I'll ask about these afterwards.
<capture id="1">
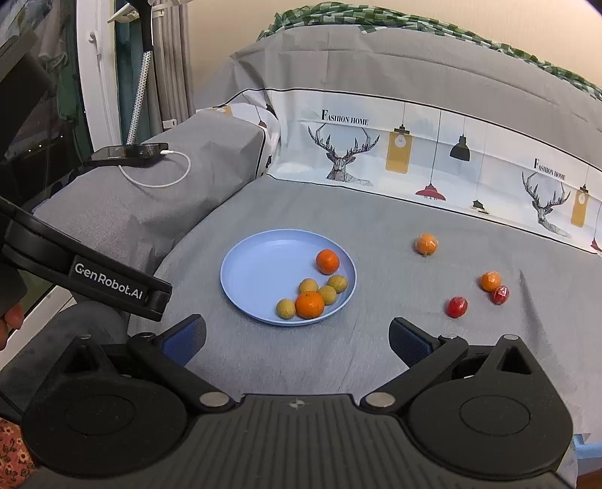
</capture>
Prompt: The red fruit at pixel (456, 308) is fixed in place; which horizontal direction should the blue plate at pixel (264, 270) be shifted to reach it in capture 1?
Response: Right

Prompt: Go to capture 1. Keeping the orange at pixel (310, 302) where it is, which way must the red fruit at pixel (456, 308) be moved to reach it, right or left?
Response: Left

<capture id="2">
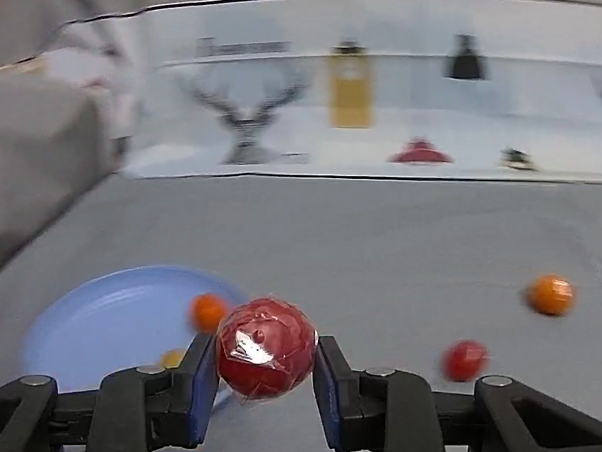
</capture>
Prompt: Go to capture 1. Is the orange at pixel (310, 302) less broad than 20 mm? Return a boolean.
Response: False

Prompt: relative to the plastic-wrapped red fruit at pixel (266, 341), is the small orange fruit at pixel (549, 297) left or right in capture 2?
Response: Right

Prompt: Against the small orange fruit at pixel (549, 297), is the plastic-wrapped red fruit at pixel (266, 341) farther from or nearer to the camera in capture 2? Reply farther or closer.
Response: Closer

